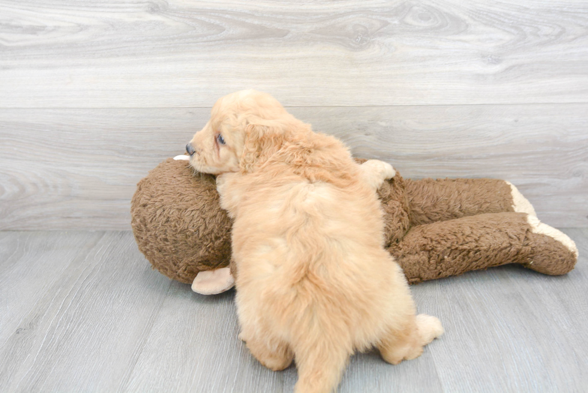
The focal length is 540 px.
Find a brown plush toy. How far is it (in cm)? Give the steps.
Position in the image: (410, 227)
Edge pixels: (134, 224), (575, 245)
Size in pixels = sqrt((575 - 134)^2 + (245 - 224)^2) = 441 px
Physical size ≈ 54.0 cm
Depth = focal length * physical size / size in pixels = 540 * 54.0 / 441 = 66.1 cm
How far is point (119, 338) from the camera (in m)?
0.611
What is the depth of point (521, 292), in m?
0.653
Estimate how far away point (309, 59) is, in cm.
69.7
